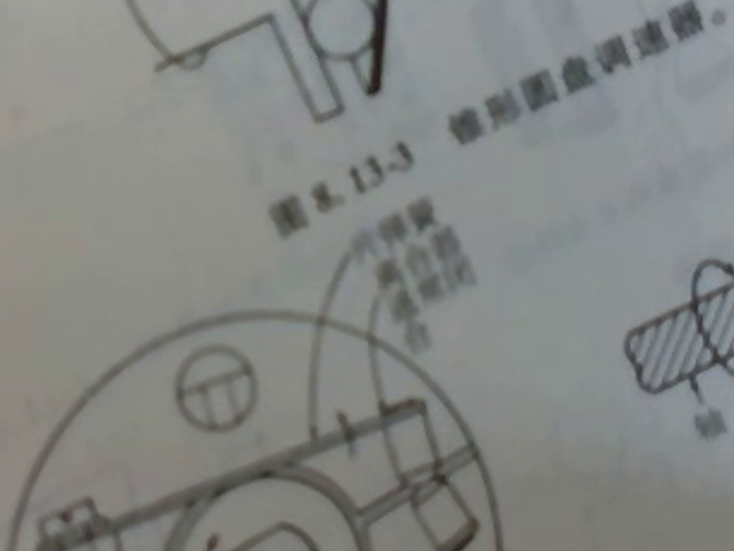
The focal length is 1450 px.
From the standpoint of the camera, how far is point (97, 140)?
109mm

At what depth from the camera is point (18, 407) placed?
0.348 feet

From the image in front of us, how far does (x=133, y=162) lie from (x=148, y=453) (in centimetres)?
2.2

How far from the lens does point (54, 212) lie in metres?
0.11

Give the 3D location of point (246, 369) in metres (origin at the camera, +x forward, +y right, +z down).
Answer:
(0.113, -0.009, 0.007)

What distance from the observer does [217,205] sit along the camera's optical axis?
0.11 metres

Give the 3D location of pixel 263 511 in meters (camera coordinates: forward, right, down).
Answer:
(0.113, -0.008, 0.018)

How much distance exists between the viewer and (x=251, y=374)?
0.370ft

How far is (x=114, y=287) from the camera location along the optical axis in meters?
0.11

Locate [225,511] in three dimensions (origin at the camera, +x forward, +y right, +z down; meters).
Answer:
(0.111, -0.011, 0.018)

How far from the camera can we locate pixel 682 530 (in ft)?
0.41

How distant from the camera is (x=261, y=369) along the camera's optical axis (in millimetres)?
113

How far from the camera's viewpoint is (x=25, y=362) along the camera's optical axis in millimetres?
106

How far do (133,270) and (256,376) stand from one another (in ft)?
0.04
